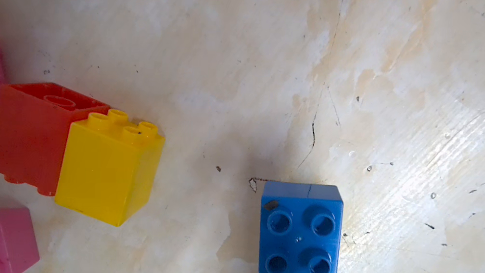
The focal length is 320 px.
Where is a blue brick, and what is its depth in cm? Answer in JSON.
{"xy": [302, 210], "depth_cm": 12.4}
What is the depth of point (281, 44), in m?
0.164
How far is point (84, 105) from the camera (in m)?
0.169
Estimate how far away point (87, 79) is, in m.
0.169
